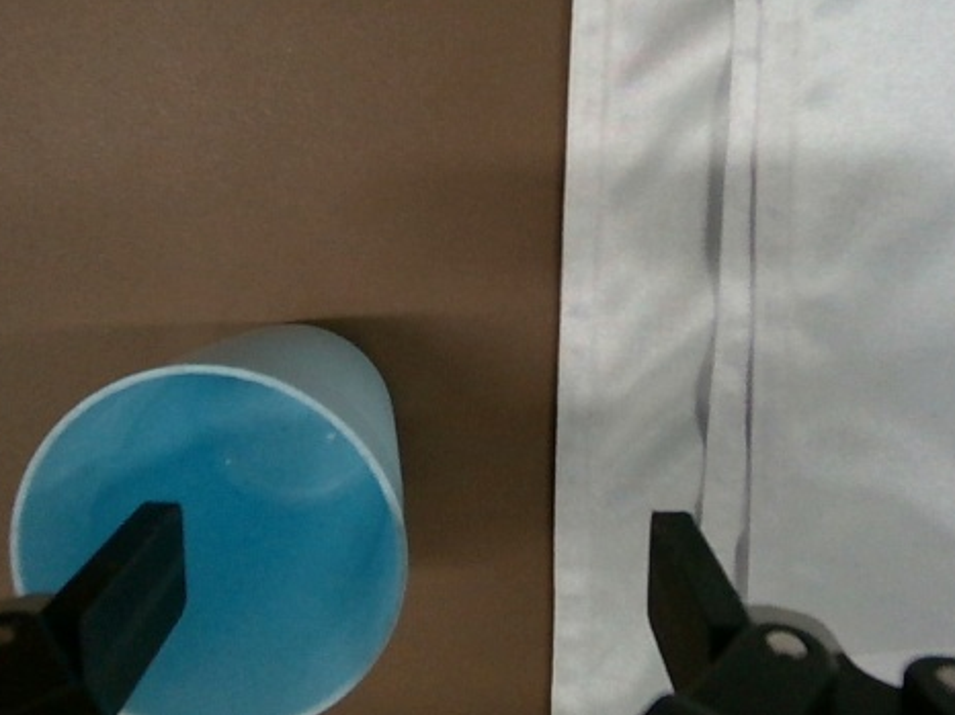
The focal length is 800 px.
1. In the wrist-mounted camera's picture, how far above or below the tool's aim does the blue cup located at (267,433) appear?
Up: 0.2 centimeters
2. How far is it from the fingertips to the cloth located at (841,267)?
Approx. 14.3 centimeters
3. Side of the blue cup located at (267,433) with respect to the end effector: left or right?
Left
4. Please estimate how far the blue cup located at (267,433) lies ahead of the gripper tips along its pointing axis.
Approx. 6.7 centimeters
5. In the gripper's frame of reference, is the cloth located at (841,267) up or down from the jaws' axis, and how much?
Up: 5.1 centimeters
